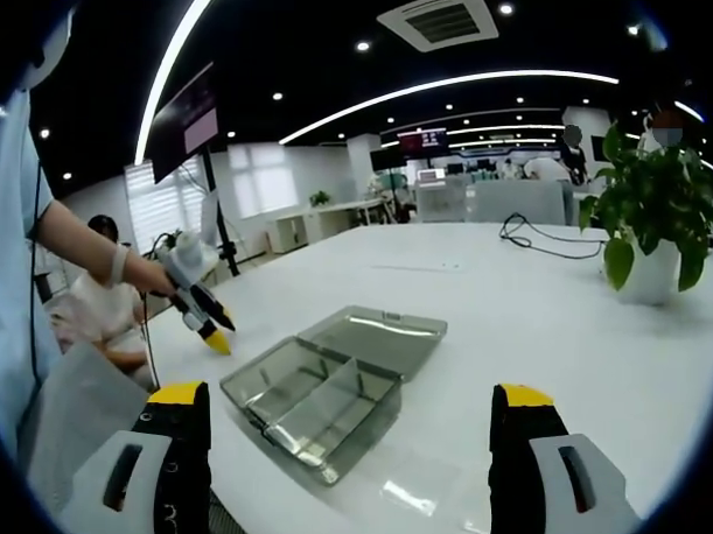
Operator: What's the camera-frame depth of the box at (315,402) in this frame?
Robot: 19.3 cm.
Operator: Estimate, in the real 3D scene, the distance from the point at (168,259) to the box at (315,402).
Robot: 29.1 cm.
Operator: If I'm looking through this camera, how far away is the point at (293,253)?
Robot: 102.7 cm.
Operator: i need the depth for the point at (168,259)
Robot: 28.8 cm.
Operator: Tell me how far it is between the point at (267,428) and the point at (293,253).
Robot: 91.1 cm.
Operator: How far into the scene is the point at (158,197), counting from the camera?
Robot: 342.2 cm.
